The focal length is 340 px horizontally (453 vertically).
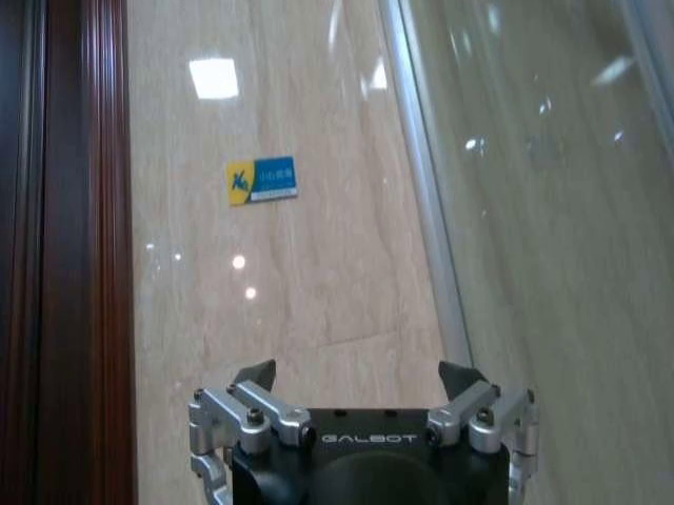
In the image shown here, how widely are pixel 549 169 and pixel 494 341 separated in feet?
0.970

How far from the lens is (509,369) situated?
22.03 inches

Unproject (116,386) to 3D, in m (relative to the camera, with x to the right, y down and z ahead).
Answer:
(-0.314, 0.138, 0.477)

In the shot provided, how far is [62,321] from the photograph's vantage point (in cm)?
58.1

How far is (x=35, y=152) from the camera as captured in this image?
63.8 cm

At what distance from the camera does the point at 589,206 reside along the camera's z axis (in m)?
0.644

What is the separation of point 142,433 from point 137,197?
27.6 cm

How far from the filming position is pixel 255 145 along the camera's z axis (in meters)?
0.604

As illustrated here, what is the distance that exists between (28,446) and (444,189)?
0.750 metres

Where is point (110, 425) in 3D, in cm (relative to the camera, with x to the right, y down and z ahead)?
(-31.6, 17.5, 46.5)

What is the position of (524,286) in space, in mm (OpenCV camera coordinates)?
(330, 41, 607)

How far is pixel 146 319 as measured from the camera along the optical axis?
513mm

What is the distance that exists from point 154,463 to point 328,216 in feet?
1.239

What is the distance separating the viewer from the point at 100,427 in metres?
0.464

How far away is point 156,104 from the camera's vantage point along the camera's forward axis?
0.594 meters

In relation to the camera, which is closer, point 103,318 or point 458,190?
point 103,318

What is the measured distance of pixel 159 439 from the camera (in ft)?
1.558

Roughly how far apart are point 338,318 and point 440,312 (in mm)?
172

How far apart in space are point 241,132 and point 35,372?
1.485 feet

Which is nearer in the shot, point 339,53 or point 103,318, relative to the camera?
point 103,318

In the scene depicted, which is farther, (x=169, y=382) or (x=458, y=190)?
(x=458, y=190)
